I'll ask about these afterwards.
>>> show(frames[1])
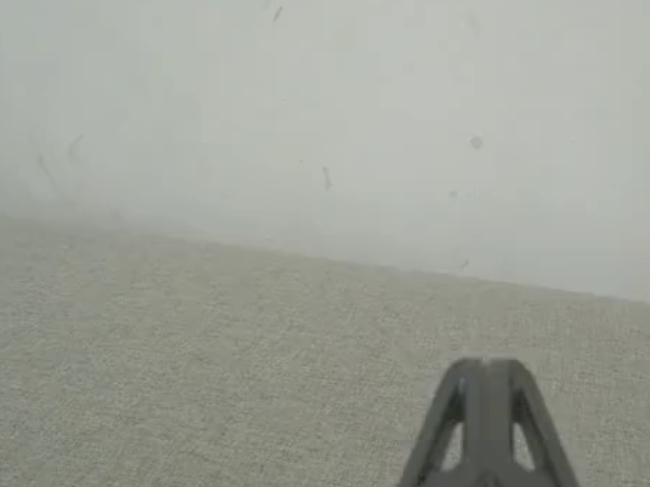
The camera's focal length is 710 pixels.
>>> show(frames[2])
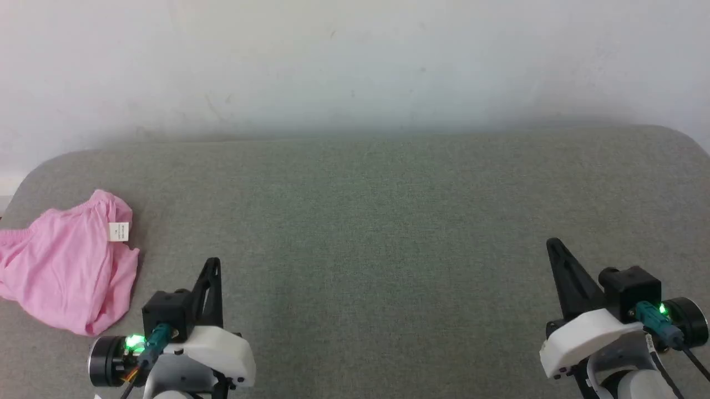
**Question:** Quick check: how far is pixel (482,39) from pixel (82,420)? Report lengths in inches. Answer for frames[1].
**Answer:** It comes to 14.2 inches.

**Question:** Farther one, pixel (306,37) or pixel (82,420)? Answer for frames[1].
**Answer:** I think pixel (306,37).

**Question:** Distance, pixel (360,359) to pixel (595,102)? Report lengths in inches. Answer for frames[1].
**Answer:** Best guess: 10.9 inches.

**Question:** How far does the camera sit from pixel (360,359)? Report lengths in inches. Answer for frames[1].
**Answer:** Roughly 14.2 inches from the viewpoint.

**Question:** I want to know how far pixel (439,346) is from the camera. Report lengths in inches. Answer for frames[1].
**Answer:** About 14.6 inches.

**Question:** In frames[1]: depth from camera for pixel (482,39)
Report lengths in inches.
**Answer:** 20.2 inches or so.

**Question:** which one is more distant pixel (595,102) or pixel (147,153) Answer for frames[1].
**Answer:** It would be pixel (147,153).

